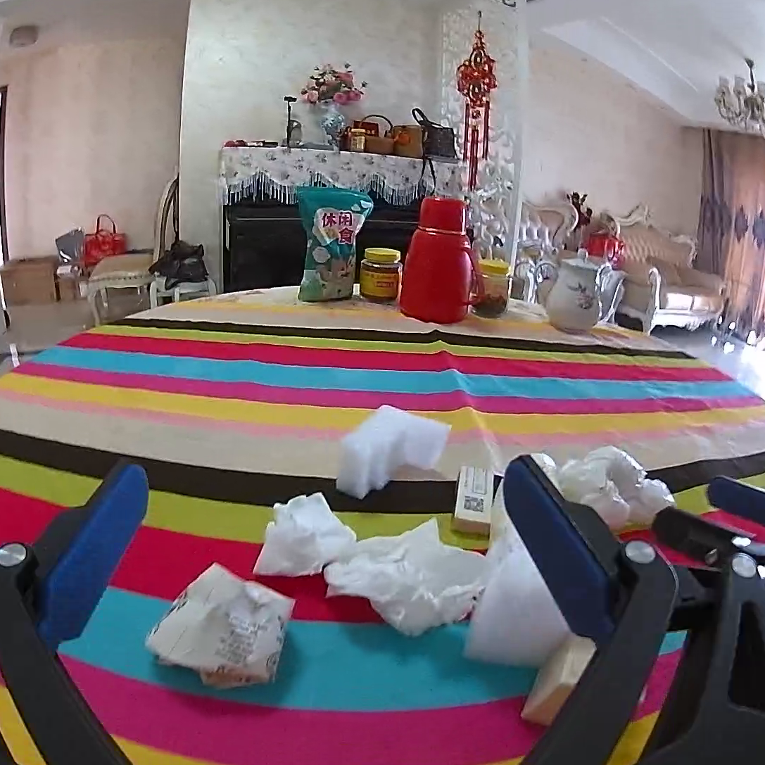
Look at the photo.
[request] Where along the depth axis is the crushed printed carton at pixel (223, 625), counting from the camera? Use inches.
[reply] 7.0 in
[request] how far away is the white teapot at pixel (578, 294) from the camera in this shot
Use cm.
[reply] 75.0 cm
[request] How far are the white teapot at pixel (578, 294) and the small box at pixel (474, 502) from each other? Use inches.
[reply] 24.3 in
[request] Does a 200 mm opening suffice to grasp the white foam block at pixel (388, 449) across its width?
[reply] Yes
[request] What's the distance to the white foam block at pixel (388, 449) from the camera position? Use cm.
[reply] 35.1 cm
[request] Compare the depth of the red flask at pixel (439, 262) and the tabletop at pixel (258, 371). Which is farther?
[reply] The red flask
